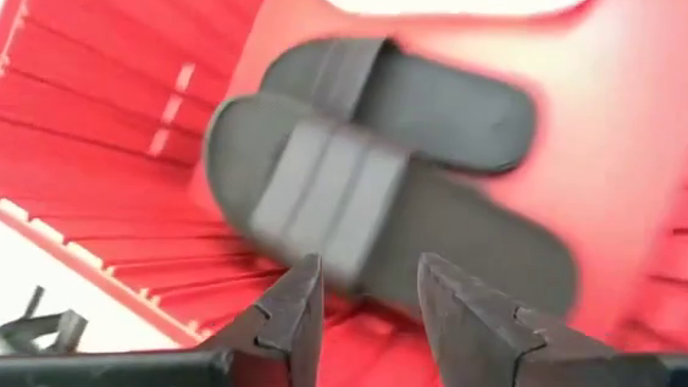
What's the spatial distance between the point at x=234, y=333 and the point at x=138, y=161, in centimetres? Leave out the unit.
34.4
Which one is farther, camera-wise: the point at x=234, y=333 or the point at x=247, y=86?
point at x=247, y=86
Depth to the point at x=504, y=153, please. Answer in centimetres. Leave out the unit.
28.7
